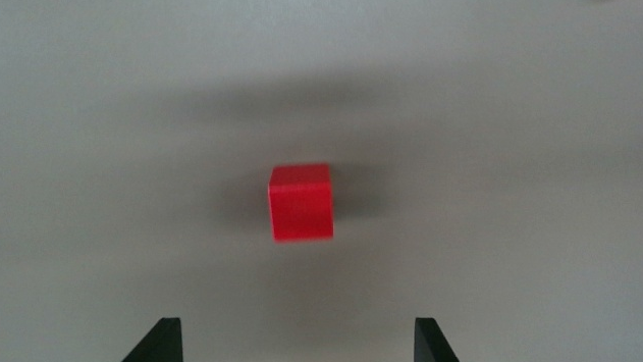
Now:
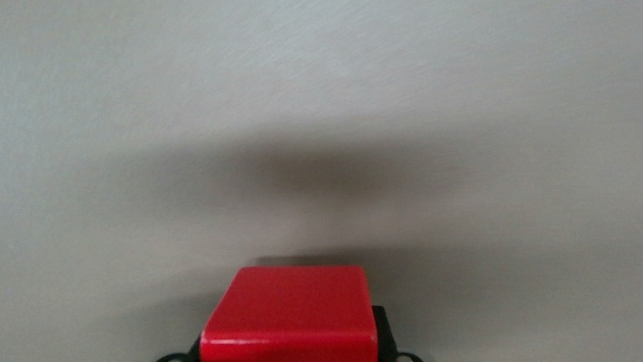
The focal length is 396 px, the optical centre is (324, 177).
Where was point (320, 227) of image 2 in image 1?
[317, 150]
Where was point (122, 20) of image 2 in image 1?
[229, 46]
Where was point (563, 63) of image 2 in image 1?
[434, 79]
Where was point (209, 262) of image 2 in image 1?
[262, 164]
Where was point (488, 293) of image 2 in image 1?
[395, 185]
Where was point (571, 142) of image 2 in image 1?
[437, 116]
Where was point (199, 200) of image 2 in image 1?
[260, 134]
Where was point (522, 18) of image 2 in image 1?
[417, 57]
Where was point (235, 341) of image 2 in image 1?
[287, 189]
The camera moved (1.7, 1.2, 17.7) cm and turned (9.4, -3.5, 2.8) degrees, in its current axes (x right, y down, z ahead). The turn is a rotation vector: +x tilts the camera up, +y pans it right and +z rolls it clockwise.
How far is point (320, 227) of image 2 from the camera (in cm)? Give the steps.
Match in image 1: (317, 150)
Lens distortion: small
Without the rotation = (317, 150) rotated by (-9.4, 3.5, -2.8) degrees = (342, 215)
Disparity in x = 342 − 320 = 22 px
Pixels from centre = 342 − 324 = 18 px
Depth = (focal length × move right − pixels from centre × move ahead) / disparity = (396 × 1.7 − 18 × 17.7) / 22 = (673.2 − 318.6) / 22 = 354.6 / 22 = 16.1 cm
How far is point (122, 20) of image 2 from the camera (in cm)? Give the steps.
Match in image 1: (229, 46)
Lens distortion: small
Without the rotation = (229, 46) rotated by (-9.4, 3.5, -2.8) degrees = (253, 120)
Disparity in x = 253 − 122 = 131 px
Pixels from centre = 253 − 324 = -71 px
Depth = (focal length × move right − pixels from centre × move ahead) / disparity = (396 × 1.7 − (-71) × 17.7) / 131 = (673.2 − (-1256.7)) / 131 = 1929.9 / 131 = 14.7 cm
